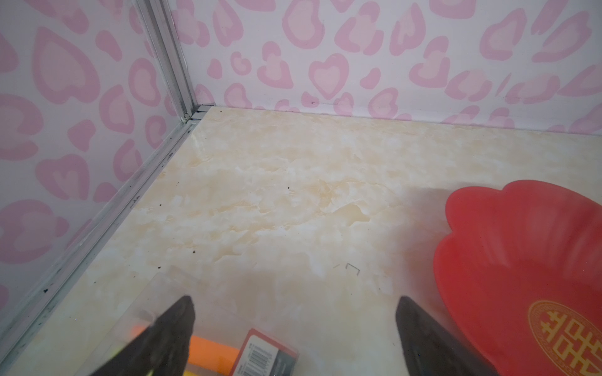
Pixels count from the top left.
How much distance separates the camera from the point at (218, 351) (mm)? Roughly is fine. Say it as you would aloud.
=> One hundred fifty-five millimetres.
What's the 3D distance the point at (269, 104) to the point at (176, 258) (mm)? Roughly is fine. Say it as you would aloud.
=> Three hundred thirty-five millimetres.
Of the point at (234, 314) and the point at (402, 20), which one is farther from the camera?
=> The point at (402, 20).
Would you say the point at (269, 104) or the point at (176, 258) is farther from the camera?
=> The point at (269, 104).
